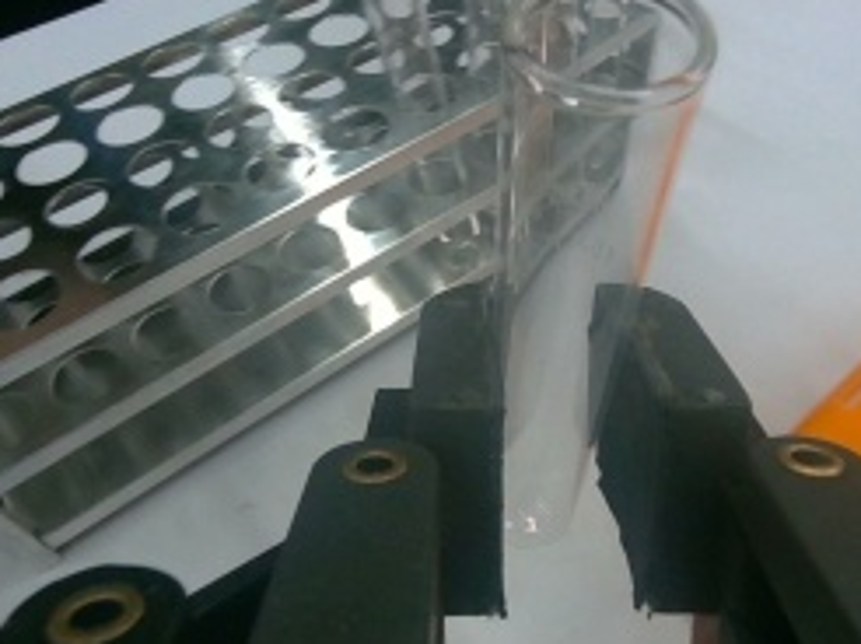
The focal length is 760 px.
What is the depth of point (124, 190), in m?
0.197
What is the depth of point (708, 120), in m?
0.311
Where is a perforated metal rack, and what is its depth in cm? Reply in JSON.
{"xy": [110, 267], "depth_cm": 18.2}
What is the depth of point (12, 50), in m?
0.381
